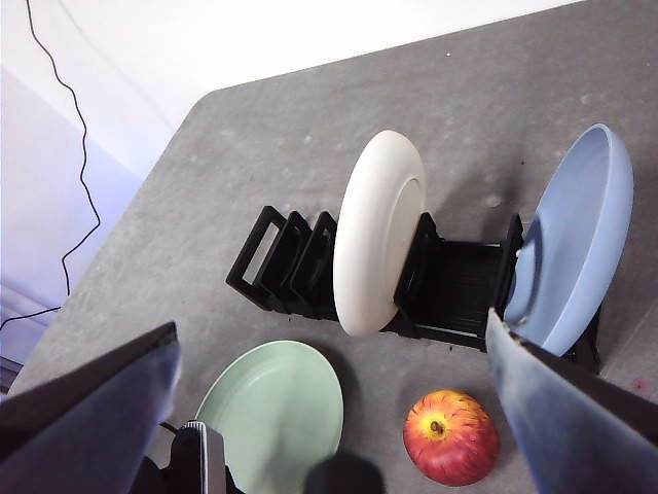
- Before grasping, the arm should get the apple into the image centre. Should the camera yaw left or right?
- right
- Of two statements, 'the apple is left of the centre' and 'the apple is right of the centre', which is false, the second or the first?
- the first
